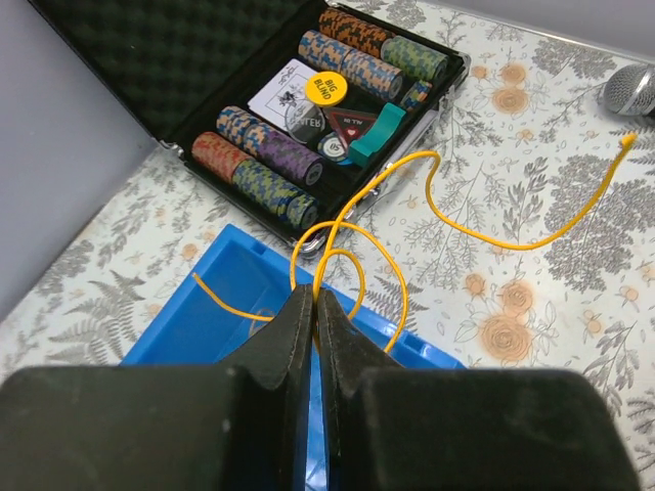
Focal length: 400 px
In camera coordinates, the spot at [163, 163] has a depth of 508 mm.
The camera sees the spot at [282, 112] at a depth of 473 mm.
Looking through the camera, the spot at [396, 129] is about 430 mm away.
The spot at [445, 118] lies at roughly 468 mm from the camera.
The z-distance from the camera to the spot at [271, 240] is 440 mm.
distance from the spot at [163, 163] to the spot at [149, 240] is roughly 109 mm
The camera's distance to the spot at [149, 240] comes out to 465 mm.
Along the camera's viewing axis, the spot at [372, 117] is 462 mm out.
